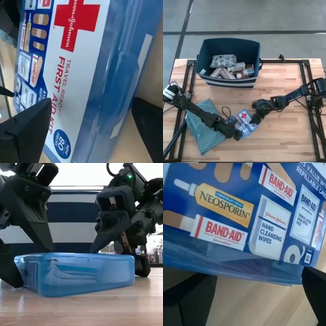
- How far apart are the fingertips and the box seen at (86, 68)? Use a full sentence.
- From the end effector fingertips to the box seen at (86, 68) it is 0.033m.
